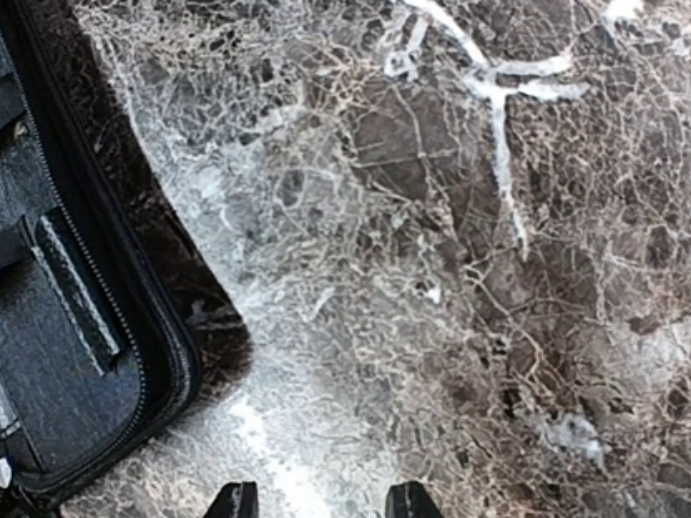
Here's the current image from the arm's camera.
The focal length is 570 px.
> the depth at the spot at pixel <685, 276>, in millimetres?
I'd say 132mm.
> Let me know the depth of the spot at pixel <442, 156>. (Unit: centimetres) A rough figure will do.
The depth is 15cm.
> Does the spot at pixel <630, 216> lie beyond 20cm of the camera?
nope
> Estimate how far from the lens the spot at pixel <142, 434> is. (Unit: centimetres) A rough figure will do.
The camera is 16cm from the spot at pixel <142, 434>.
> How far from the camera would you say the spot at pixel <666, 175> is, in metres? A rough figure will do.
Around 0.13m.
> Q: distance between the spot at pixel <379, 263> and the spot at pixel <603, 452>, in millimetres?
The distance is about 81mm.
